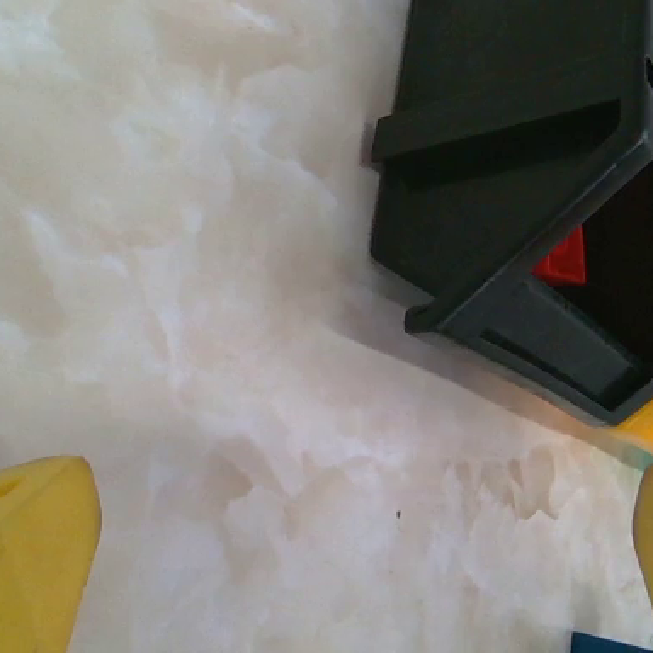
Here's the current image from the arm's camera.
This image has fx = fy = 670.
<question>How far must I translate sideways so my jaws align with the black bin at (x=570, y=96)? Use a full sentence.</question>
<answer>The lateral offset of the black bin at (x=570, y=96) from the gripper fingertips is 4.6 centimetres right.</answer>
<question>The black bin at (x=570, y=96): how far in front of the fingers, along the direction the hand points? Use a full sentence.</question>
<answer>Along the gripper's pointing direction, the black bin at (x=570, y=96) lies ahead of the fingertips by 8.3 centimetres.</answer>
